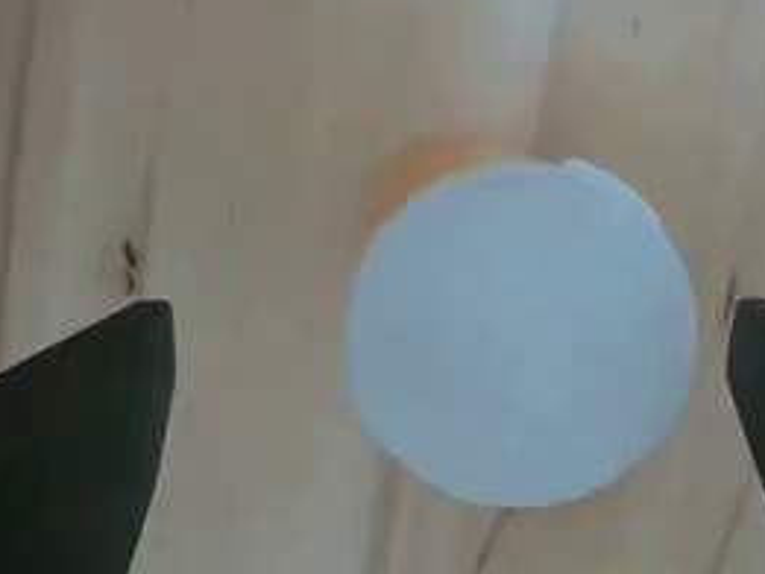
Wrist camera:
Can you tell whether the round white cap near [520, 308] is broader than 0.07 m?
no

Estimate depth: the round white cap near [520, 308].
approximately 0.118 m

